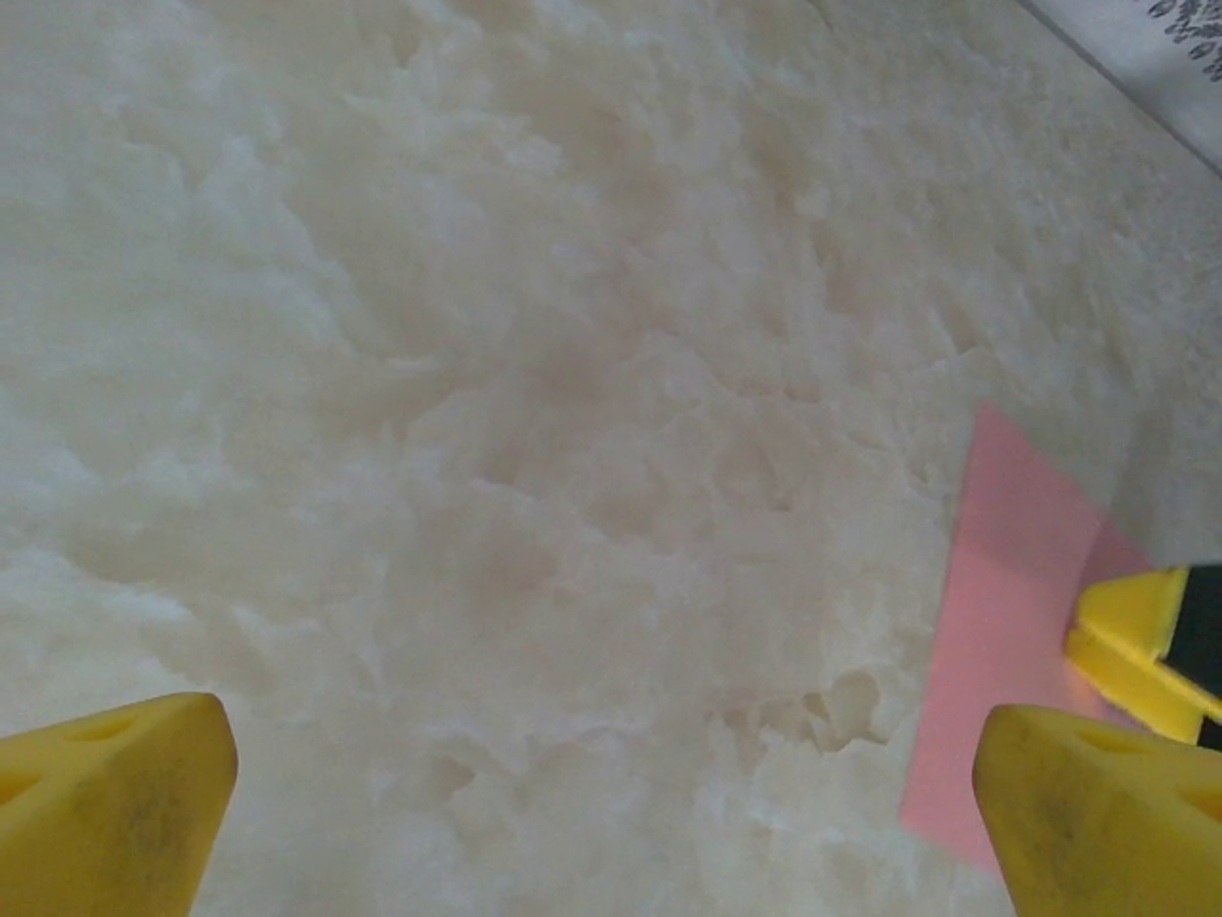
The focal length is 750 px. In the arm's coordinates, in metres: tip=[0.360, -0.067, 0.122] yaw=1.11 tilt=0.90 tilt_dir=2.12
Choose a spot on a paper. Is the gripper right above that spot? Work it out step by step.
Paper: pixel (1033, 543)
Going straight down, the gripper lands at: (351, 705)
Offset right in the image: about 0.315 m
Offset up in the image: about 0.070 m
Image right, in the arm's axes = (cos(yaw), sin(yaw)) = (cos(1.11), sin(1.11)) = (0.445, 0.896)
Image up, in the arm's axes = (-sin(yaw), cos(yaw)) = (-0.896, 0.445)
Move = offset right * image right + offset up * image up = 0.315 * (0.445, 0.896) + 0.070 * (-0.896, 0.445) = (0.077, 0.313) m
Target = tip + move = (0.360, -0.067) + (0.077, 0.313) = (0.437, 0.246) m
Distance to move = sqrt(0.077^2 + 0.313^2) = 0.322 m
Lined up (within 0.02 m)? 0.322 >= 0.02, so no
